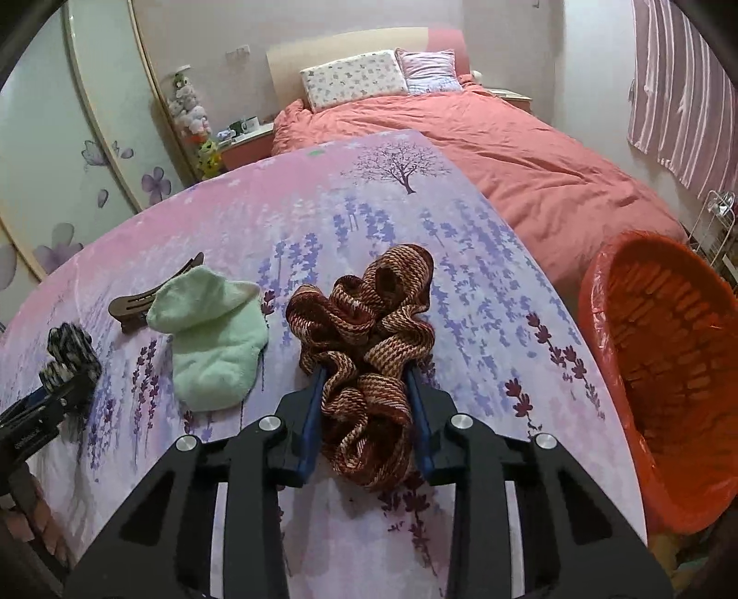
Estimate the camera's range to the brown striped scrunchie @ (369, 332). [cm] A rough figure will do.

11 cm

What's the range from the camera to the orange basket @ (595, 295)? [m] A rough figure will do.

0.15 m

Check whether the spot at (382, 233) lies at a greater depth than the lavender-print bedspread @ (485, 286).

yes

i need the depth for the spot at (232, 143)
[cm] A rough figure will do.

155 cm

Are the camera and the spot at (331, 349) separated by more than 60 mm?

yes

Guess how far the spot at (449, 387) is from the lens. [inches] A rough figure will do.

5 in

